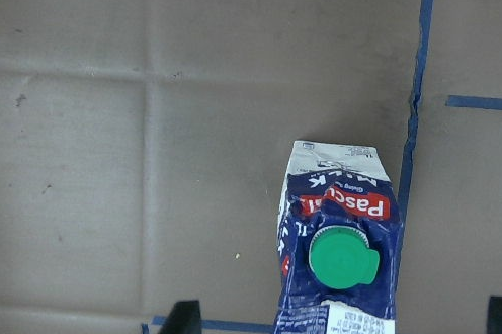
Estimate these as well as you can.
[request] 20 centimeters forward along the gripper axis — would that still leave it short of the green cap?
Options: Yes | No
[reply] No
[request] How big is the sideways gap from the hand to the green cap, and which way in centimetres?
[reply] 0.6 centimeters right.
